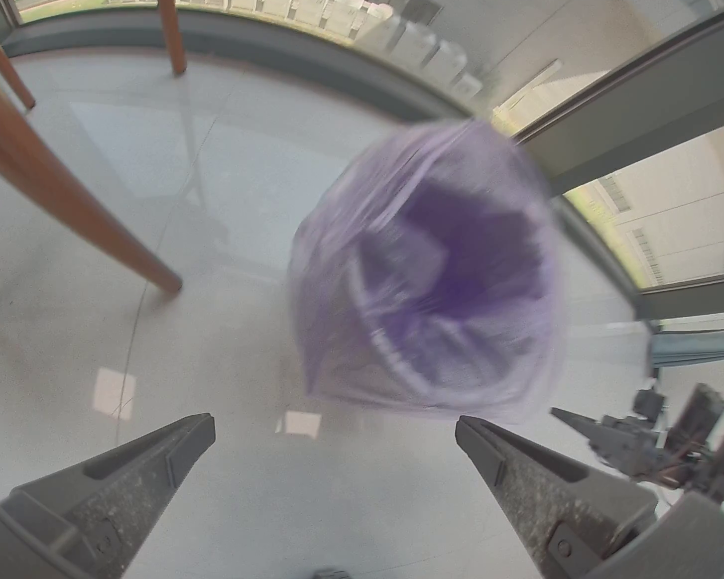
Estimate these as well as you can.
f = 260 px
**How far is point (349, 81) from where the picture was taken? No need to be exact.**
42 centimetres

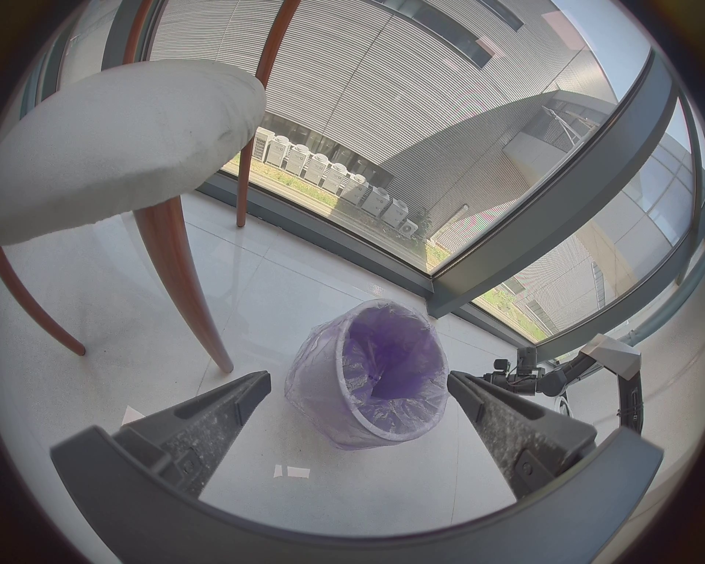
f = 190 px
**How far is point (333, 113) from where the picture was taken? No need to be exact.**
40 centimetres

